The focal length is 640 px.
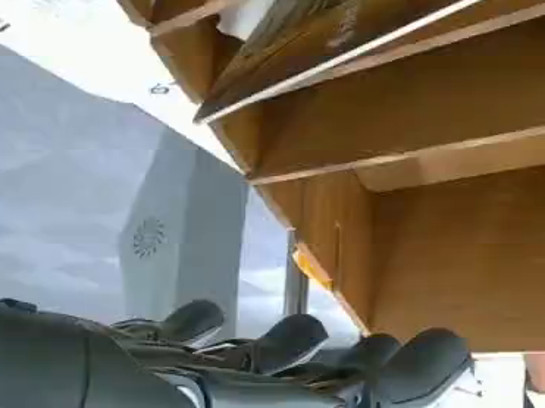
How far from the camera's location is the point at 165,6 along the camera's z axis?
151mm

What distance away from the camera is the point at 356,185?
9.23 inches

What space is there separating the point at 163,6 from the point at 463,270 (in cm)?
13.0

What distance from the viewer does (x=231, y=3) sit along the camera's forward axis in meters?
0.141

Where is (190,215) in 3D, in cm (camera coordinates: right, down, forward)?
(-17.7, 2.4, 137.2)

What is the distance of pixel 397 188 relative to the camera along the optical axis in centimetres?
23.9

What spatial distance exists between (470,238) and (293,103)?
0.079 meters

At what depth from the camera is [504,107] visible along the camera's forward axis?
14.3cm

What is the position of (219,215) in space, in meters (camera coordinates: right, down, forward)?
(-0.120, 0.025, 1.443)

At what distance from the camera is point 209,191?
143.5 centimetres

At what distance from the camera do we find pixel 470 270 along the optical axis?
21.2 cm

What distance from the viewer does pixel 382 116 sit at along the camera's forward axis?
0.165 metres

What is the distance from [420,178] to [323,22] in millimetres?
137

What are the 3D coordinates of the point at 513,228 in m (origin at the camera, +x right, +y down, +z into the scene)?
(0.079, 0.008, 0.209)

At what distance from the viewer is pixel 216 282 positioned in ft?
4.527

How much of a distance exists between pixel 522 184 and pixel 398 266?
2.00 inches

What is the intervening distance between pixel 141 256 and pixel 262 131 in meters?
1.233

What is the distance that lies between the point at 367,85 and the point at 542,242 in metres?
0.079
